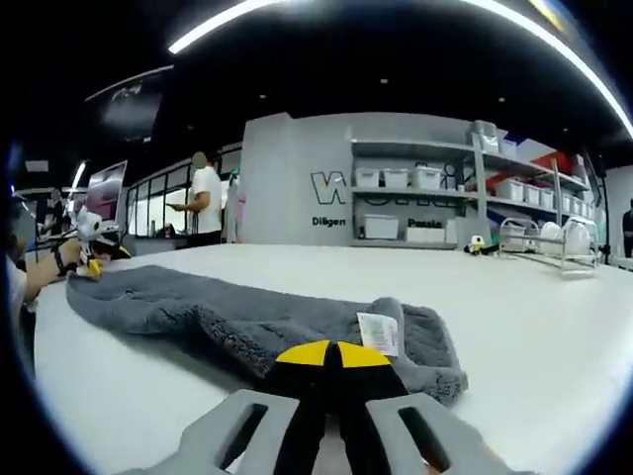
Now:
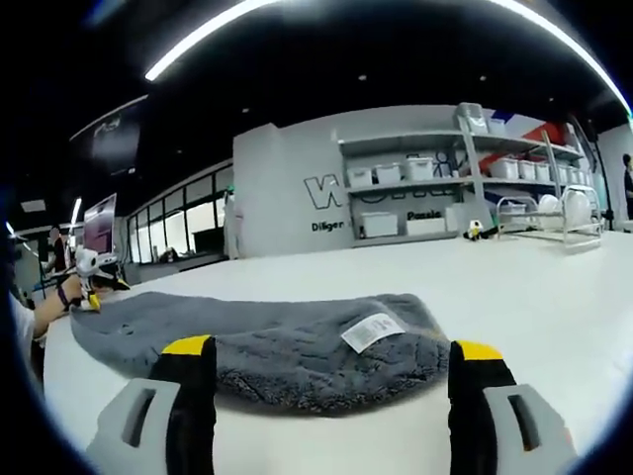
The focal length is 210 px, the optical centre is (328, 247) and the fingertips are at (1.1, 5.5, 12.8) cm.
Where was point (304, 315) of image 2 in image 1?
[314, 311]
